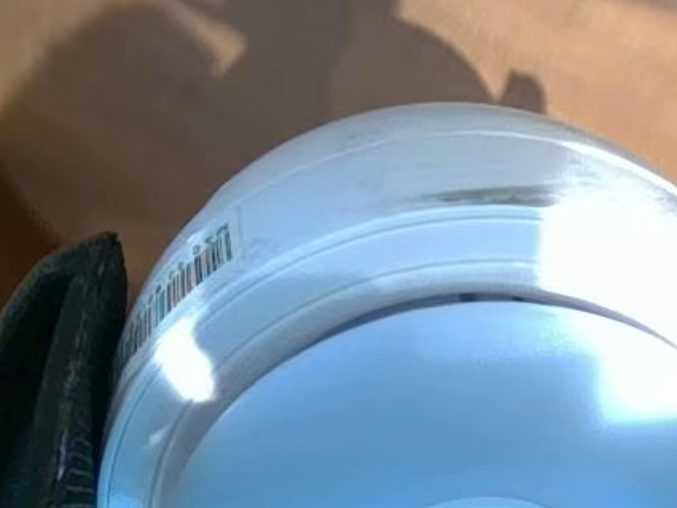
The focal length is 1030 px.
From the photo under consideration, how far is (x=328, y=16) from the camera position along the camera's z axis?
0.905 feet

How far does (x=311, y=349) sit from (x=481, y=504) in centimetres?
2.1

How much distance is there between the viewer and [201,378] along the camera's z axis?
0.285 ft

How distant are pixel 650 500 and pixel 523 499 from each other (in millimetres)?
11

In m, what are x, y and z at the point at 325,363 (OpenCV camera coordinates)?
(-0.001, 0.009, 0.085)

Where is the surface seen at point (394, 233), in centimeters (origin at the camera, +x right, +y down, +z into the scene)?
(0.4, -0.2, 8.4)

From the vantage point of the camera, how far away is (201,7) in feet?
0.92

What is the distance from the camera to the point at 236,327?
8.6 cm

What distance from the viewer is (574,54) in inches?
10.62

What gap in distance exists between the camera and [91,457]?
0.09m

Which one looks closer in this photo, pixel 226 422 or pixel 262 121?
pixel 226 422

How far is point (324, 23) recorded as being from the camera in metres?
0.28

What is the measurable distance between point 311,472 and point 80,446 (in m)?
0.02

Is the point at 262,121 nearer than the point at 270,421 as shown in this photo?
No

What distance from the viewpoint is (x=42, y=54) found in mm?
290

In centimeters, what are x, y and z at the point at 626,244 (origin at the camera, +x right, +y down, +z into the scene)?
(2.4, -0.1, 8.6)

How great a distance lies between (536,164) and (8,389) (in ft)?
0.17

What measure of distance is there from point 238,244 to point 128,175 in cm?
21.8

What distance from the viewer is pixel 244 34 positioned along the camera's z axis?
0.921 feet

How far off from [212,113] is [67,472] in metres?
0.22
